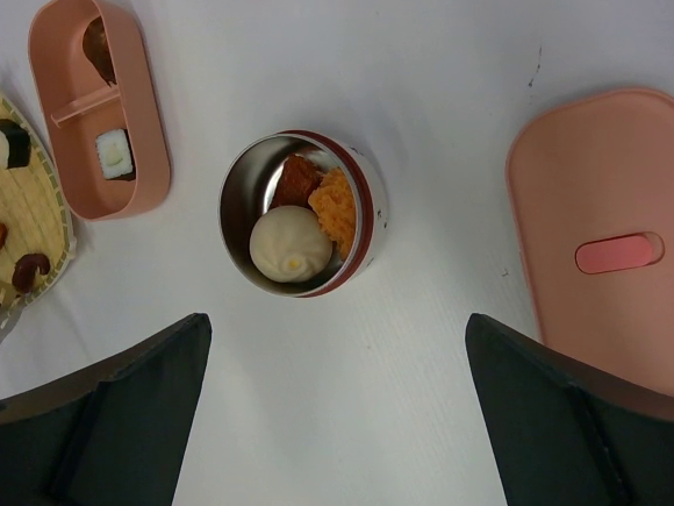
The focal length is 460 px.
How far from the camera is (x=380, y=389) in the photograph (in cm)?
35.4

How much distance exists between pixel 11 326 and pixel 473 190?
1.770 ft

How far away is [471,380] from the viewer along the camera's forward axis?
1.060ft

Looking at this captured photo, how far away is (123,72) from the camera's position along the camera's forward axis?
375 millimetres

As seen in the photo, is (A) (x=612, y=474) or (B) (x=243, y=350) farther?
(B) (x=243, y=350)

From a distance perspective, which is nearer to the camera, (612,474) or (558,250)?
(612,474)

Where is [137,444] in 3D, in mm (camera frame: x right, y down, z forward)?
(-43, 41, 97)

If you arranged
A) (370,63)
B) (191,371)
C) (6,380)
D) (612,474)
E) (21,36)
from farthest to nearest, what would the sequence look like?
(6,380), (21,36), (370,63), (191,371), (612,474)

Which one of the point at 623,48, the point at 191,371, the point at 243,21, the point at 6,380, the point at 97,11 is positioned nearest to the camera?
the point at 191,371

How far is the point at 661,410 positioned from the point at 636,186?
0.781ft

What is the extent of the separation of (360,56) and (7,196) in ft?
1.438

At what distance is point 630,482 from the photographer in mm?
64

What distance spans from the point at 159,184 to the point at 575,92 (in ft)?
1.067

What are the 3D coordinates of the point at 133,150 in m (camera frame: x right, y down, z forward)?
(-0.166, -0.083, 0.372)

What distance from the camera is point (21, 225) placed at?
1.672ft

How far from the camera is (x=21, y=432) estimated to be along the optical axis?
62 millimetres

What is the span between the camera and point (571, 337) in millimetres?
288

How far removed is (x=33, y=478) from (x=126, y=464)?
2.9 cm

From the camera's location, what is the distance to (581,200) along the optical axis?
275 mm

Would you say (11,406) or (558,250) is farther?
(558,250)

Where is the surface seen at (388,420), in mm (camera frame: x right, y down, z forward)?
(41, 132, 355)

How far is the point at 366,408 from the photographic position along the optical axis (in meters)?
0.362

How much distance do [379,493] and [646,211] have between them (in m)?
0.286
